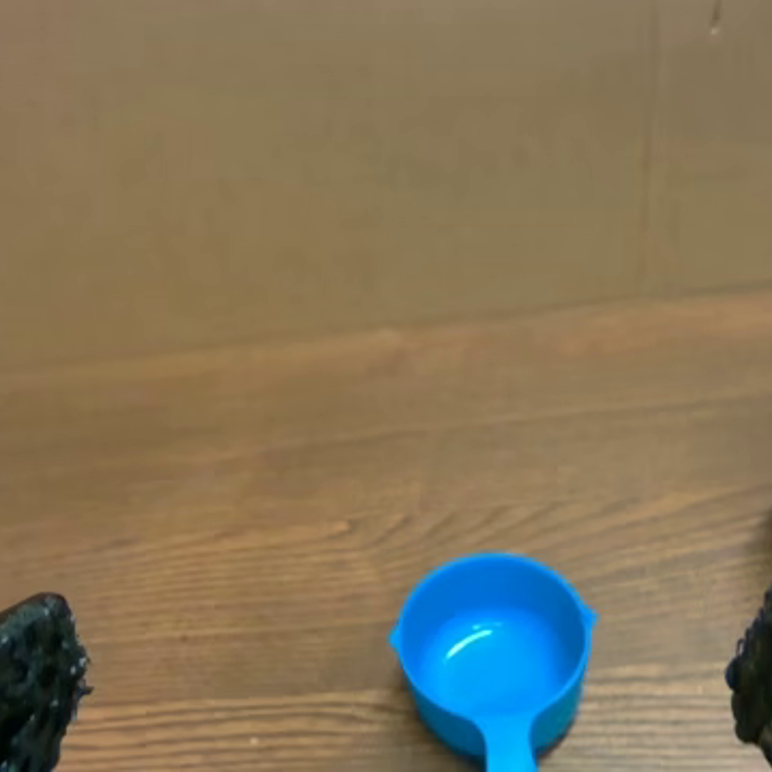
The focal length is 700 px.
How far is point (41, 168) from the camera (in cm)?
58.0
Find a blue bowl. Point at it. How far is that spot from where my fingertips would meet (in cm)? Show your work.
Where the fingertips would meet: at (416, 634), depth ≈ 9.5 cm
Blue bowl: at (494, 629), depth ≈ 36.0 cm
Ahead = object depth − fingertip depth = 36.0 − 9.5 = 26.5 cm
Right of the fingertips ≈ 3.8 cm
Down from the fingertips ≈ 9.1 cm
Distance = √(ahead² + right² + down²) = √(26.5² + 3.8² + 9.1²) = 28.3 cm
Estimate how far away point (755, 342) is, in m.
0.559
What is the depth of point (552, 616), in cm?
34.2
